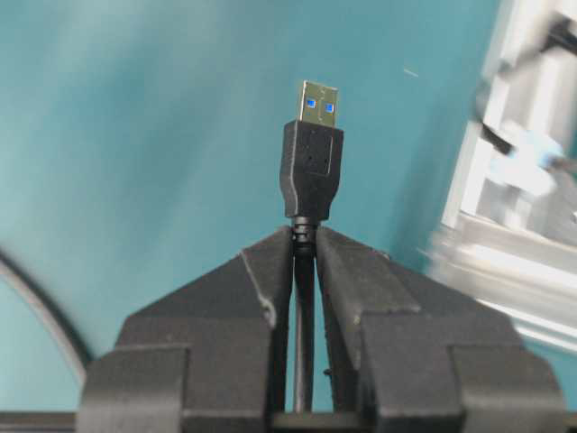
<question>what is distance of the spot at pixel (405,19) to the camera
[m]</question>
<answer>about 0.253 m</answer>
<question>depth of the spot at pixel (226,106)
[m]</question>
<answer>about 0.237 m</answer>
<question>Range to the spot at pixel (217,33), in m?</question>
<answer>about 0.247 m</answer>
